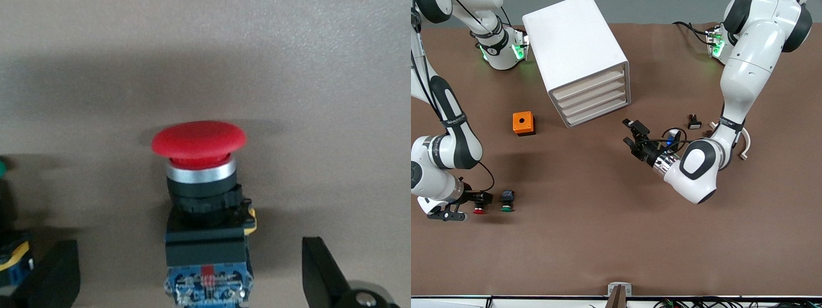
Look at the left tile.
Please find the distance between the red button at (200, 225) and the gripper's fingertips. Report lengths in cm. Around 1.2 cm to the red button at (200, 225).
